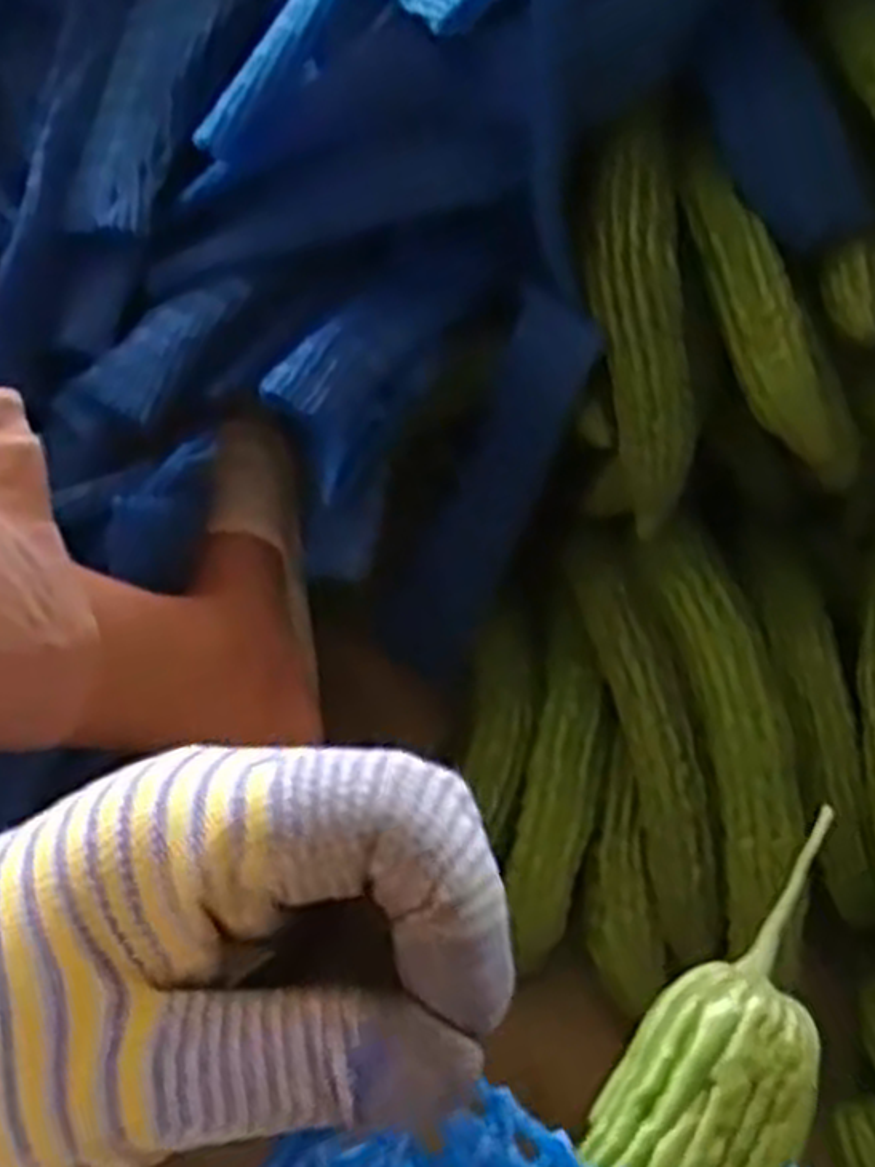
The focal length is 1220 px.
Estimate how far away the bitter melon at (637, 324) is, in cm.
64.2
